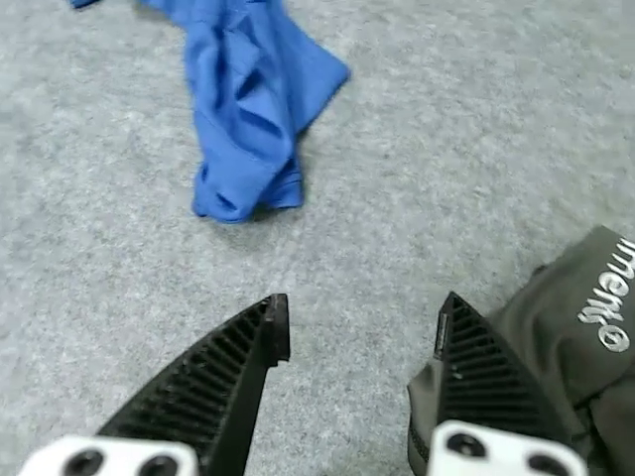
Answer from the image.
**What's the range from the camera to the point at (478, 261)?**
about 33 centimeters

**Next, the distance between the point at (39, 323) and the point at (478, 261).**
about 32 centimeters

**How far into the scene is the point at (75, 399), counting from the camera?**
about 32 centimeters

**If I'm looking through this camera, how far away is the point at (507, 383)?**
about 9 centimeters

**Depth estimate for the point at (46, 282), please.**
about 34 centimeters

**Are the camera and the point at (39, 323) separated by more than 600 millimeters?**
no

